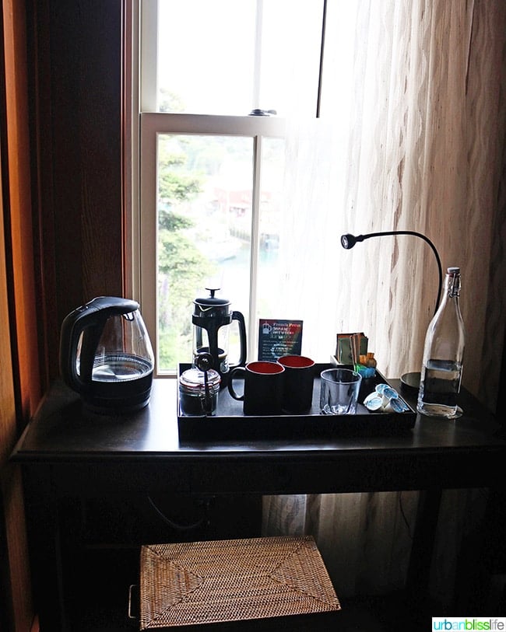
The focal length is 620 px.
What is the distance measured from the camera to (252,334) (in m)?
1.88

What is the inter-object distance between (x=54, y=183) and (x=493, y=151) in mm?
1133

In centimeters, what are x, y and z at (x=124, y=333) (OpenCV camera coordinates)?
(-30, 4, 146)

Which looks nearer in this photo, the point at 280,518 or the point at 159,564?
the point at 159,564

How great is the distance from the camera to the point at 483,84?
5.25ft

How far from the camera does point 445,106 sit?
1.61 metres

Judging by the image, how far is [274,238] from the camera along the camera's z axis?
183 cm

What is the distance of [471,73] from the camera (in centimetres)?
160

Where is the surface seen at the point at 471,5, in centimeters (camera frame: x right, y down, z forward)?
(55, -78, 157)

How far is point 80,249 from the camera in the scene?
1596 millimetres

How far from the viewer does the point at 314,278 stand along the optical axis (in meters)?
1.71

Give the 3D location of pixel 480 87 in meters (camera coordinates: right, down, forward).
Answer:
(0.59, -0.59, 1.60)

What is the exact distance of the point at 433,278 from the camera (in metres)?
1.69

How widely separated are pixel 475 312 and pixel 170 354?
0.89 metres

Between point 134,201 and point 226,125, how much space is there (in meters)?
0.34

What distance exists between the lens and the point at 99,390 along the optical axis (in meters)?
1.37

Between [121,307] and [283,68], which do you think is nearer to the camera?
[121,307]

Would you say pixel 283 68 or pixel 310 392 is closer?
pixel 310 392

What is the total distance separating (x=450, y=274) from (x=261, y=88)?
30.3 inches

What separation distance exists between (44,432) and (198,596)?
0.48 m

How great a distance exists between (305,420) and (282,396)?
0.08m
